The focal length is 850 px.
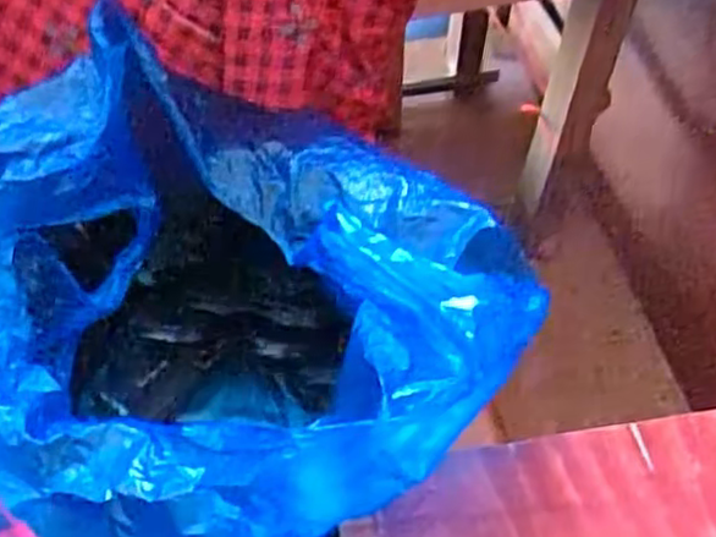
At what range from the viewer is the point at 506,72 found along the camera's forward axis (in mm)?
1732

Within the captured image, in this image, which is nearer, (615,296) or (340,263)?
(340,263)

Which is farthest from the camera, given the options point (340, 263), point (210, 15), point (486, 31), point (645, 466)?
point (486, 31)

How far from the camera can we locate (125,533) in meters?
0.405

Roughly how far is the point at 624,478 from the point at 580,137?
0.842m

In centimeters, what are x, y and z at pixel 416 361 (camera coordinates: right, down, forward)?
(2.9, 4.8, 43.9)

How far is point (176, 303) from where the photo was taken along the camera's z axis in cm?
62.0

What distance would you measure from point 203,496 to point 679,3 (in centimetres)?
85.0

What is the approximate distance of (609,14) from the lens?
1.038m

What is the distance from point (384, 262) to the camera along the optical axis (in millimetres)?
379

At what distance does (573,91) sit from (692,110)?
0.148 m

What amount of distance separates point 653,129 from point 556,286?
0.314 meters

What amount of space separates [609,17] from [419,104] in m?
0.566

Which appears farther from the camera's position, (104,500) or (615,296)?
(615,296)

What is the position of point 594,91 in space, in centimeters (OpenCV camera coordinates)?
(30.5, -23.0, 114.5)

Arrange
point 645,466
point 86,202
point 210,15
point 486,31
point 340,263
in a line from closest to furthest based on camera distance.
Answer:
point 340,263 → point 645,466 → point 86,202 → point 210,15 → point 486,31

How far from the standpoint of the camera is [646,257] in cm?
131.1

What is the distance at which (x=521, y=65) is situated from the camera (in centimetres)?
170.8

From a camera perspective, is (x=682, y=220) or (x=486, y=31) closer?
(x=682, y=220)

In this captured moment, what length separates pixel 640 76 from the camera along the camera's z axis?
3.639 feet

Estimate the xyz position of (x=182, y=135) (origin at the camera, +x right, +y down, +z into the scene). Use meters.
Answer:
(-0.111, -0.084, 0.531)

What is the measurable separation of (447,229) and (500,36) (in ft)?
4.078

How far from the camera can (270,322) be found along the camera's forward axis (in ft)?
1.998
